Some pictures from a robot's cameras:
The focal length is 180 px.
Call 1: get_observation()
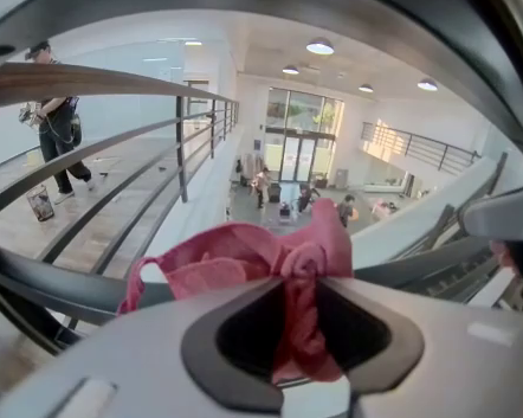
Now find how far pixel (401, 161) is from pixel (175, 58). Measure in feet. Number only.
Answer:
23.3
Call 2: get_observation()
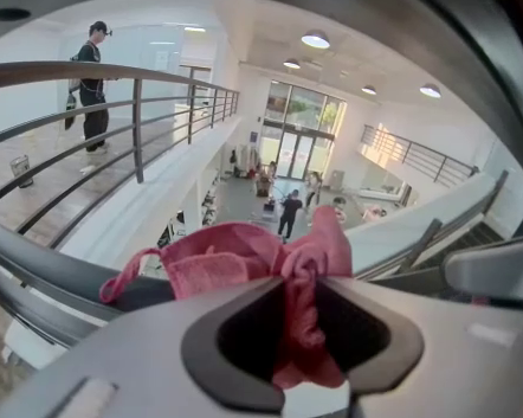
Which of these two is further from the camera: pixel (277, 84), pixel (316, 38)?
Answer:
pixel (277, 84)
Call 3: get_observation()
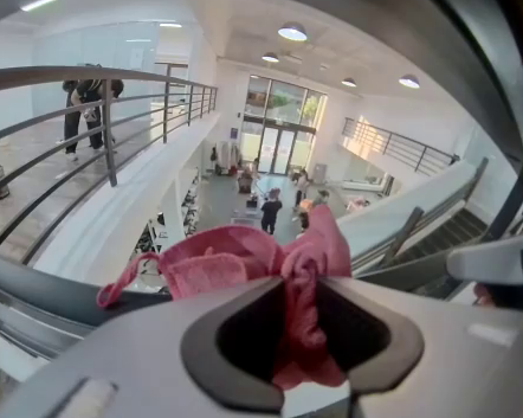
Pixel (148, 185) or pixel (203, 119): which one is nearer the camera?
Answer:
pixel (148, 185)
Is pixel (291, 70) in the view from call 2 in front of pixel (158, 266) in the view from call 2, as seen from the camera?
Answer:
no
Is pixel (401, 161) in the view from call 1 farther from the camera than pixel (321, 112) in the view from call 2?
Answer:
no
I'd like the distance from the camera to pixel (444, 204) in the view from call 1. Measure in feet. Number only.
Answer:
6.5
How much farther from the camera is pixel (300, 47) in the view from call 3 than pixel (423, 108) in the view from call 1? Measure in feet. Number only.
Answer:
2.6
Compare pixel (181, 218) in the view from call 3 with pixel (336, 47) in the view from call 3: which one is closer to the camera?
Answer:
pixel (181, 218) in the view from call 3
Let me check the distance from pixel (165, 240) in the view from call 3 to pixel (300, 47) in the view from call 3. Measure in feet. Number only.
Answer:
22.3
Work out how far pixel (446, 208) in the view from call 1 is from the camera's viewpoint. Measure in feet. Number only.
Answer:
6.6
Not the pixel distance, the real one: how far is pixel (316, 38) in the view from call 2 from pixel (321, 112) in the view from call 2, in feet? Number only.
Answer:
16.3
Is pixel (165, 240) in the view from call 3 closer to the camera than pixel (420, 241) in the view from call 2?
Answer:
no
